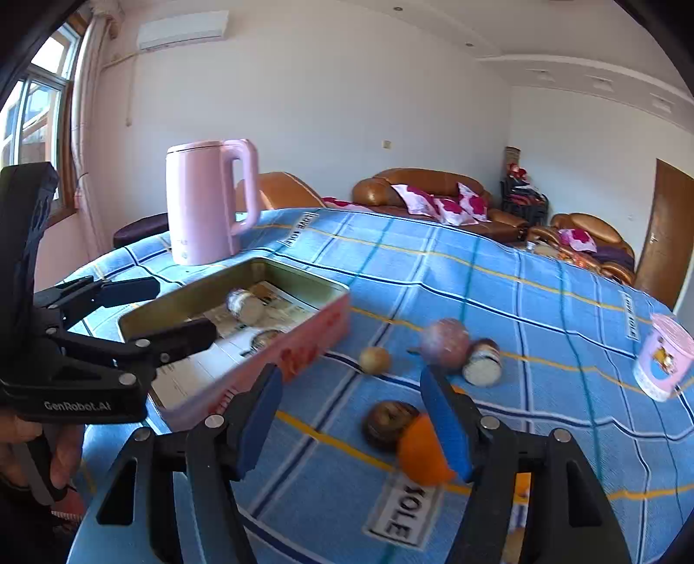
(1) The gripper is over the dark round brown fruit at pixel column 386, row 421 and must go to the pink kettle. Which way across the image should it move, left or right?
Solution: left
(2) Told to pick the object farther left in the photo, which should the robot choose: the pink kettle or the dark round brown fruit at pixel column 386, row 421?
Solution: the pink kettle
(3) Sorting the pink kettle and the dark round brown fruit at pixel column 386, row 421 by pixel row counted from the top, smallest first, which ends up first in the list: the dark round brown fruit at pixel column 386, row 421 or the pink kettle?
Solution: the pink kettle
